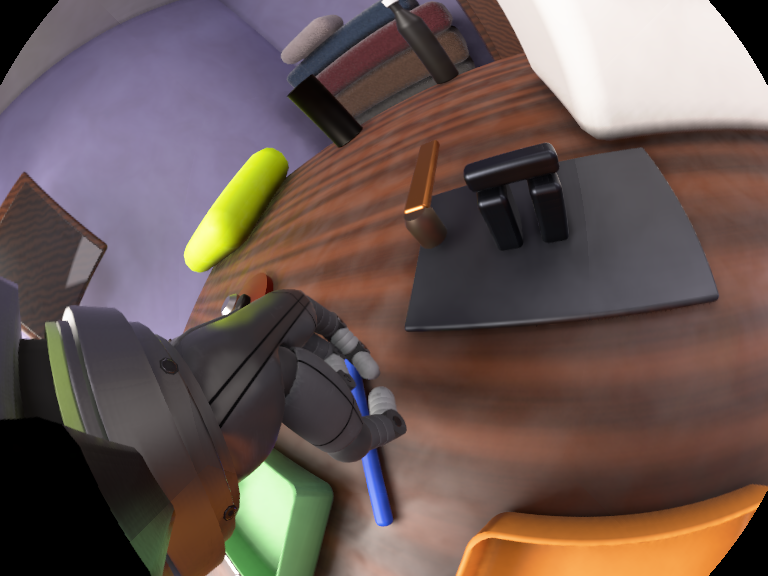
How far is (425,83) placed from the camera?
48.42 inches

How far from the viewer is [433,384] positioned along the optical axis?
0.471 feet

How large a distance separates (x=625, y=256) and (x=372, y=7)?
1.707 metres

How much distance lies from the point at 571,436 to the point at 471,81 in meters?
0.510

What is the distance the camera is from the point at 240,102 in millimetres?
1385

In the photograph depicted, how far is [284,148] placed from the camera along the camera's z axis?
1.708 meters

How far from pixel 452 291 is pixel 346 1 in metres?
2.558

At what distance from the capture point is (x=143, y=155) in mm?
889

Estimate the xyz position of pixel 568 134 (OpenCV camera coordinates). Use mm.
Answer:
(166, -138, 165)

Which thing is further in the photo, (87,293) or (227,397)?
(87,293)

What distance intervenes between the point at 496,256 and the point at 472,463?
0.121 metres

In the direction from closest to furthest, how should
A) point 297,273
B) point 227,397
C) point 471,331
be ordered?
point 227,397
point 471,331
point 297,273

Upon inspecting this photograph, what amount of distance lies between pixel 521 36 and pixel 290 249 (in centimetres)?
43.1

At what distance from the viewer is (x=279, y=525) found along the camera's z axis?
0.456 ft

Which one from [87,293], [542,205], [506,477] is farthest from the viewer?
[87,293]

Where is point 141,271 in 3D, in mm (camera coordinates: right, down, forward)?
(-1232, -84, 923)

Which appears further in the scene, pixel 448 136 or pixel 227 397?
pixel 448 136

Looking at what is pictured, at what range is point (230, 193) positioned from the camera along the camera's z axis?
22.71 inches

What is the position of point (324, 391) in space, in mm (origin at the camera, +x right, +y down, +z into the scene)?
(-18, 31, 73)

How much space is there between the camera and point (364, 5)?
3.959 ft

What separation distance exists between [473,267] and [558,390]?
9.1cm

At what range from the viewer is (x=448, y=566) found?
7.6 cm

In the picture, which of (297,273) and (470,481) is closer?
(470,481)
